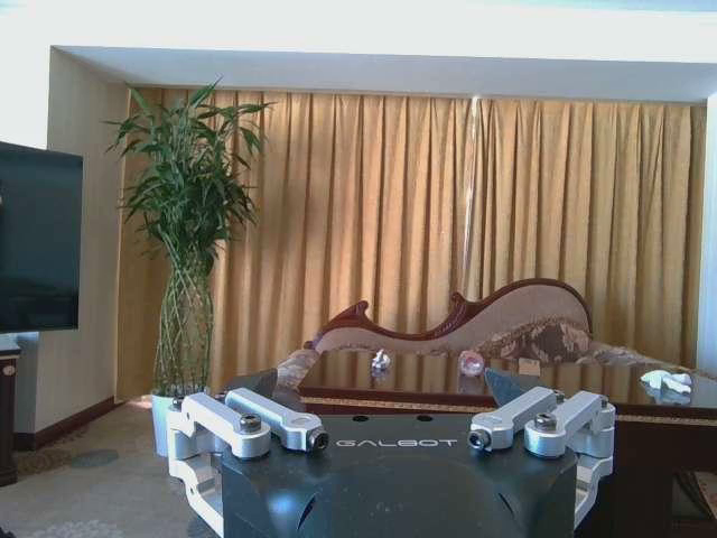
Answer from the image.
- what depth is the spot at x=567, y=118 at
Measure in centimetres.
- It's roughly 318.2cm from the lens.
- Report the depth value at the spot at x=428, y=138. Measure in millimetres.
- Approximately 3183mm.
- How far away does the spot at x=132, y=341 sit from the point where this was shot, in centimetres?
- Roughly 321.0cm.
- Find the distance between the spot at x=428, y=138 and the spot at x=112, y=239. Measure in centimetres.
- Around 236.6cm.
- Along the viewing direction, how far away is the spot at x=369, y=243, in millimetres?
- The depth is 3196mm.
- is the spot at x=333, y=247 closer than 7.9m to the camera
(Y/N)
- Y.
